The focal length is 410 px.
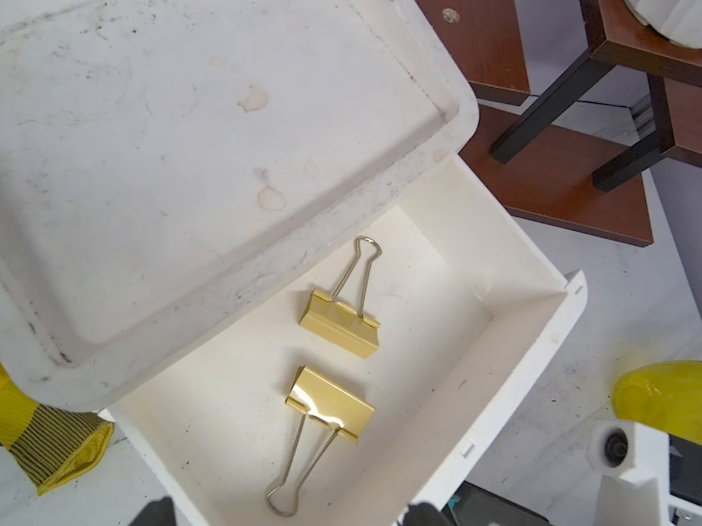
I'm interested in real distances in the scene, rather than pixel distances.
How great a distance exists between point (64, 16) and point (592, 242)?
2.106 feet

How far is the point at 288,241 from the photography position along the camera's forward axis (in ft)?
0.620

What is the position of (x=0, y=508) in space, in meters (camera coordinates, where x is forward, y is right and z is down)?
(0.294, -0.297, 0.196)

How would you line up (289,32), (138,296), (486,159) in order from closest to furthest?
1. (138,296)
2. (289,32)
3. (486,159)

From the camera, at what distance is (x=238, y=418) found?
0.236 m

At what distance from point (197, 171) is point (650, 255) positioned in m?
0.670

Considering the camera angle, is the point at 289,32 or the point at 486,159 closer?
the point at 289,32

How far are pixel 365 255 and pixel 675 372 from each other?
397 millimetres

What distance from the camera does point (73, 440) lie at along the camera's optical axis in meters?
0.305

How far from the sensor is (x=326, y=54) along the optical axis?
0.823 feet

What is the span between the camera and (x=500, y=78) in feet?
1.356

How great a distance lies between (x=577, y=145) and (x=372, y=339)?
1.760 feet

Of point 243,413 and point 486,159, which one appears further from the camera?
point 486,159

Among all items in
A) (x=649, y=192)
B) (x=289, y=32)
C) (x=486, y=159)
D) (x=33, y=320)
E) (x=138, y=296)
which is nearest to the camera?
(x=33, y=320)

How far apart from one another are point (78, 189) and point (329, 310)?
0.158 m

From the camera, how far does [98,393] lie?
0.141 meters

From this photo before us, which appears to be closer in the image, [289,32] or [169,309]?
[169,309]

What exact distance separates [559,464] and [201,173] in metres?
0.488

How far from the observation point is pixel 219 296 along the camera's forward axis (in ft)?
0.556

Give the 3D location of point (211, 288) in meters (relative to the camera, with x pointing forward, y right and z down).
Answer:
(0.169, -0.061, 0.011)

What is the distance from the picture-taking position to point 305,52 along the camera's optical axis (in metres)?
0.246

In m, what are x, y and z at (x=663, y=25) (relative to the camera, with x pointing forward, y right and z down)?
(0.364, 0.236, -0.169)

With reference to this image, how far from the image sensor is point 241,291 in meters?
0.174
